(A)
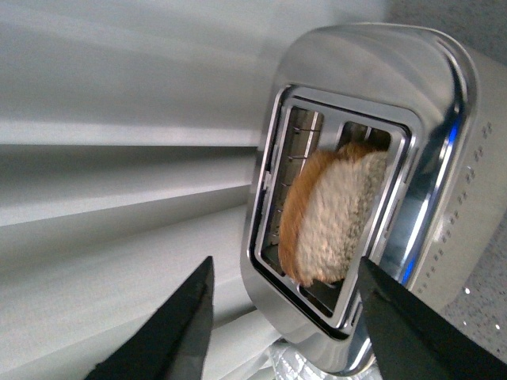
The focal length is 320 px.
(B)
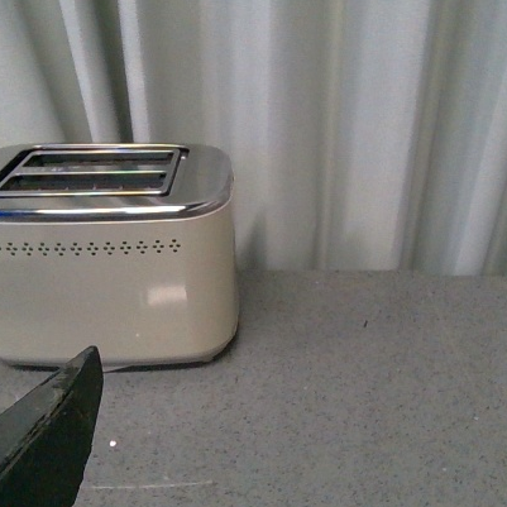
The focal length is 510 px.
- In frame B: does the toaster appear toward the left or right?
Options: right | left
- left
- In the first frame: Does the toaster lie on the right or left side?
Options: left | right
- right
